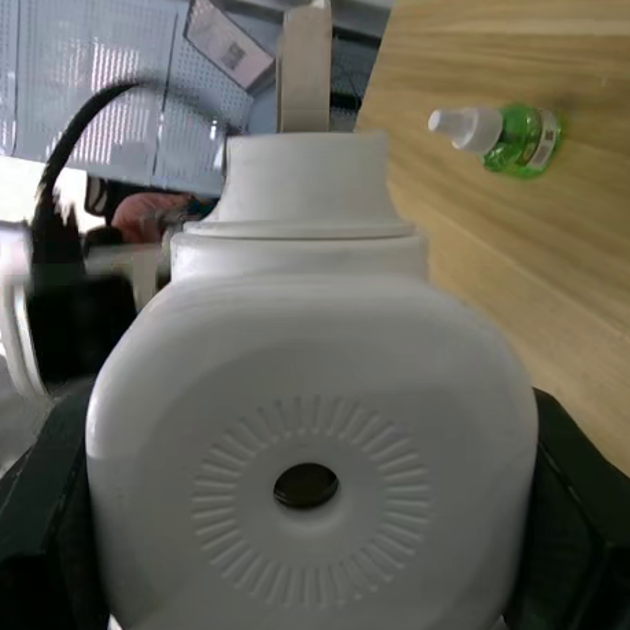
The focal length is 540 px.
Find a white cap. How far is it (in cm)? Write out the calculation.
Pixel: (472, 129)
Edges: (433, 131), (501, 131)
Size in the image = 501 - 433 = 68 px
Real size: about 4.3 cm
Distance = focal length * real size / size in the image = 540 * 4.3 / 68 = 34.1 cm
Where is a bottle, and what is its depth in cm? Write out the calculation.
Pixel: (515, 137)
Edges: (430, 119), (554, 149)
Size in the image = sqrt((554 - 430)^2 + (149 - 119)^2) = 128 px
Real size: about 8.2 cm
Distance = focal length * real size / size in the image = 540 * 8.2 / 128 = 34.6 cm
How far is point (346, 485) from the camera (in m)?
0.068
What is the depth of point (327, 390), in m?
0.064
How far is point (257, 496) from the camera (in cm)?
6.8
